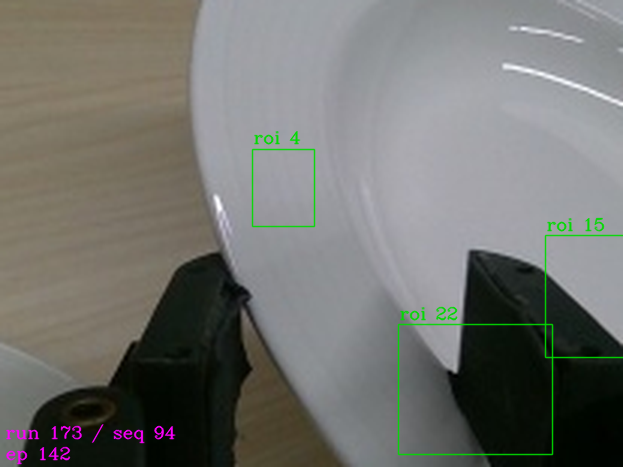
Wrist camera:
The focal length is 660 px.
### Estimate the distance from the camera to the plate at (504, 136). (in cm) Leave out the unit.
18.0

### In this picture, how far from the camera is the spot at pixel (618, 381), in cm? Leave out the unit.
7.1

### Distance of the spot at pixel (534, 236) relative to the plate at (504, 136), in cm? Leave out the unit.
2.9

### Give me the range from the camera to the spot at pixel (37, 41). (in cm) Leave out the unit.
27.6

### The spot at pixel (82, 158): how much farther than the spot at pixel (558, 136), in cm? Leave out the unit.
6.1

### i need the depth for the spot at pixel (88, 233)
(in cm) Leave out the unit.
23.1

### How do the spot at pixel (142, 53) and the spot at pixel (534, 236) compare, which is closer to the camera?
spot at pixel (534, 236)

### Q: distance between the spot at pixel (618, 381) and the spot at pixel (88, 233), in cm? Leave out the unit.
19.7

